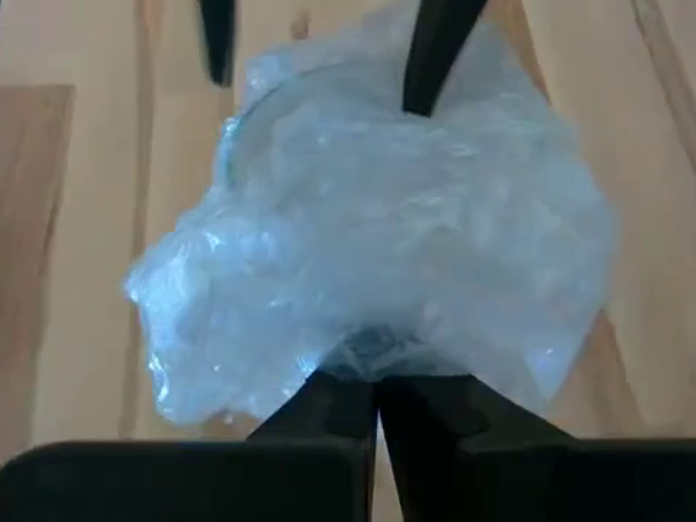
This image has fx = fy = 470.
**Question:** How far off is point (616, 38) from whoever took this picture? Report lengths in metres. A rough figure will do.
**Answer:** 0.30

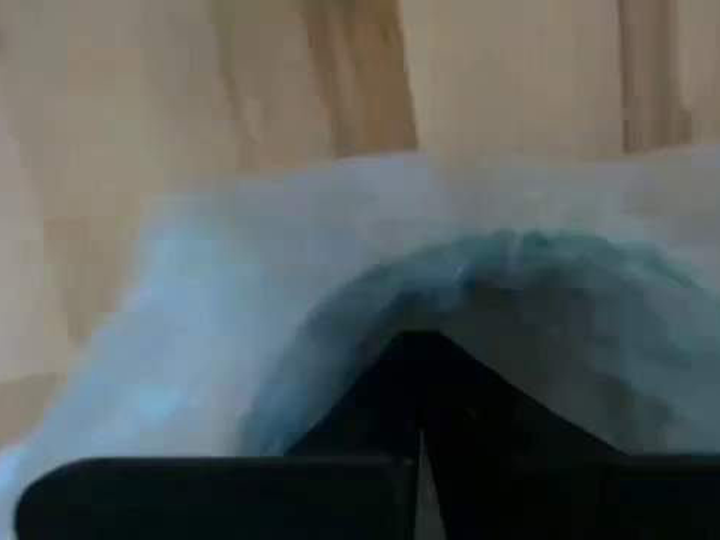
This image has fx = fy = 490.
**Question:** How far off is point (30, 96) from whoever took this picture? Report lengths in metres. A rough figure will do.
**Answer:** 0.16

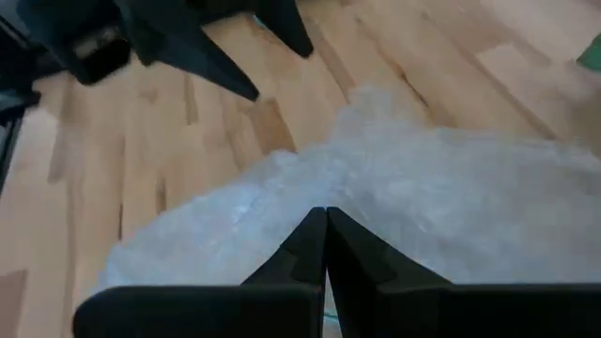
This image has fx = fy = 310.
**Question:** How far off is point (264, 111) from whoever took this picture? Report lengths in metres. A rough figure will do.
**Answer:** 0.34

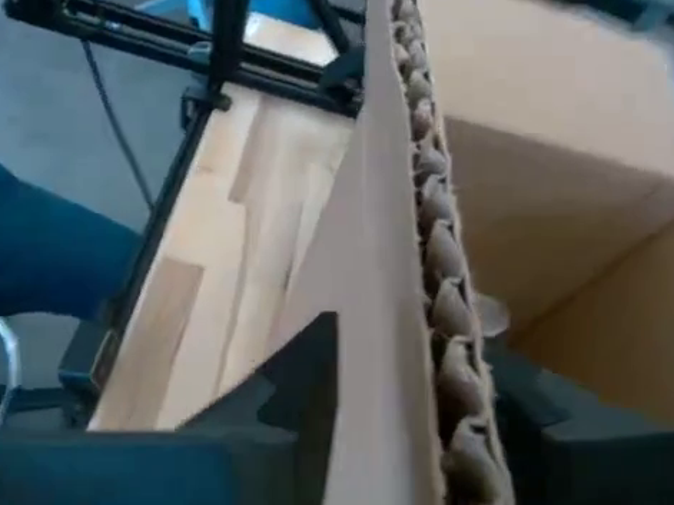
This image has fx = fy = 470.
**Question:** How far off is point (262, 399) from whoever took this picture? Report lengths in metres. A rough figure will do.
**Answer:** 0.06

